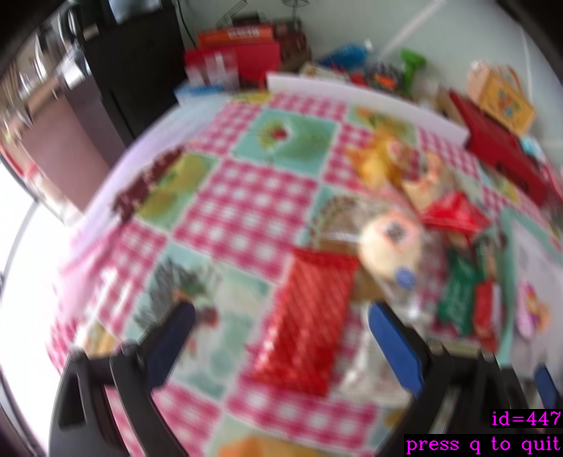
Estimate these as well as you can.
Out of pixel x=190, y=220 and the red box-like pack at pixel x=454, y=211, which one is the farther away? pixel x=190, y=220
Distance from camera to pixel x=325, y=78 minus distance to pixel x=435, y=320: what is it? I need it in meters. 0.226
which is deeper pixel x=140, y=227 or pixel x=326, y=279 pixel x=140, y=227
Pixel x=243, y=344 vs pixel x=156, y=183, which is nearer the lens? pixel x=243, y=344
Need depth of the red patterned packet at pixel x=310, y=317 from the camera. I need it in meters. 0.161
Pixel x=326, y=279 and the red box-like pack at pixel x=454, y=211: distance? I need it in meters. 0.136
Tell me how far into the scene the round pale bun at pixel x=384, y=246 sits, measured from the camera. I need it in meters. 0.155
